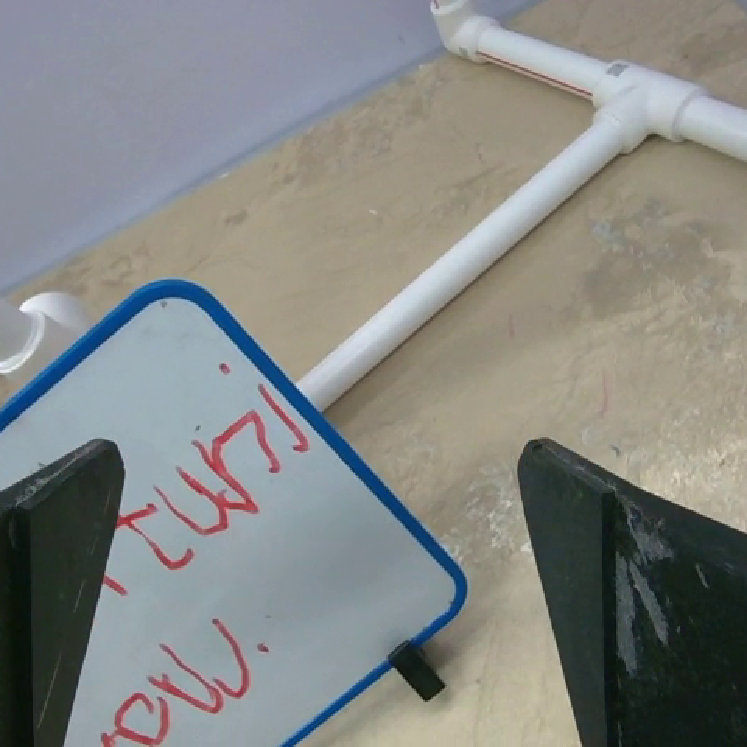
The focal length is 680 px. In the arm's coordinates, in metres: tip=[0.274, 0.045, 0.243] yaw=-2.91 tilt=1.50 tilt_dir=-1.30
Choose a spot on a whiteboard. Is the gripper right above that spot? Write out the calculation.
Whiteboard: pixel (280, 575)
Going straight down, the gripper lands at: (544, 718)
Error right in the picture ≈ -0.082 m
Error up in the picture ≈ 0.046 m
Picture right, in the arm's axes = (cos(yaw), sin(yaw)) = (cos(-2.91), sin(-2.91)) = (-0.973, -0.230)
Picture up, in the arm's axes = (-sin(yaw), cos(yaw)) = (0.230, -0.973)
Move = error right × picture right + error up × picture up = -0.082 × (-0.973, -0.230) + 0.046 × (0.230, -0.973) = (0.090, -0.026) m
Target = tip + move = (0.274, 0.045) + (0.090, -0.026) = (0.364, 0.019) m
Length of the move = √(0.090² + (-0.026)²) = 0.094 m
Lined up (within 0.02 m)? 0.094 ≥ 0.02, so no
